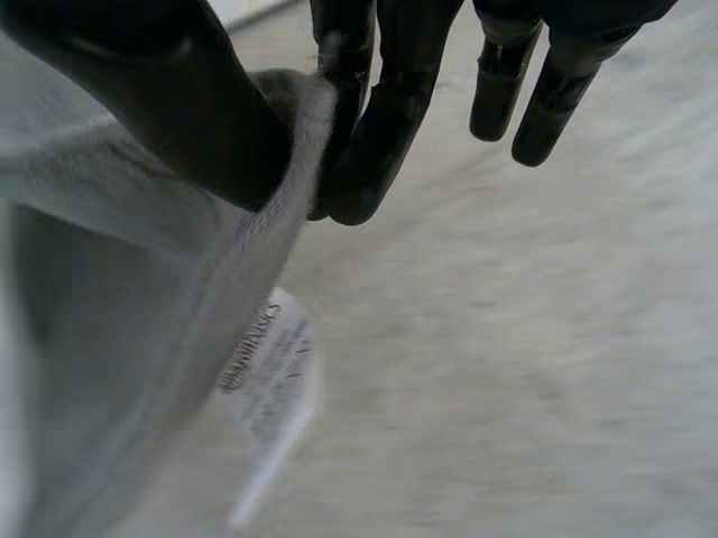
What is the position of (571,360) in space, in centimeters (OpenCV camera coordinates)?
(24.6, 10.8, 50.1)

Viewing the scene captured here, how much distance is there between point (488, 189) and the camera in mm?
630

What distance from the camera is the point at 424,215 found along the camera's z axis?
62.1 centimetres

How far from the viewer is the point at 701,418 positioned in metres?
0.456

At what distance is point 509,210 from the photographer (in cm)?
60.9

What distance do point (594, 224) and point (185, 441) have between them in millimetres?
579

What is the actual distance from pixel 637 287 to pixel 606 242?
0.069 metres

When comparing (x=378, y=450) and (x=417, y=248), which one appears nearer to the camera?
(x=378, y=450)

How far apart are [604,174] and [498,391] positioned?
35.5 centimetres

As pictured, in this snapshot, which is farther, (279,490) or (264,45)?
(264,45)

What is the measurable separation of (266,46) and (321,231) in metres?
0.461

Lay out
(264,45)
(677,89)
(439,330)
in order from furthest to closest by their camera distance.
(264,45), (677,89), (439,330)

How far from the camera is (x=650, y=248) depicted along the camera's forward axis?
0.557 m

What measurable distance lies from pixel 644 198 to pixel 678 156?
0.097 m

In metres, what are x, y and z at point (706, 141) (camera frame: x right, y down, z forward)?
(0.502, -0.177, 0.626)

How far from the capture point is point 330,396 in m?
0.513

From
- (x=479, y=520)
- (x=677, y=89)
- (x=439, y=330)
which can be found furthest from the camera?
(x=677, y=89)

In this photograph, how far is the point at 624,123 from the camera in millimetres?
661

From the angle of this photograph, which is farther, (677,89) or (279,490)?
(677,89)

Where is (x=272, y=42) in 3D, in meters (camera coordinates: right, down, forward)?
(-0.163, -0.438, 0.861)

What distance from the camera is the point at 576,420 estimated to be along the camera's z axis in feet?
1.539

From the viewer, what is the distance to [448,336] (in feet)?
1.745

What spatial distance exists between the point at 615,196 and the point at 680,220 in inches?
3.24
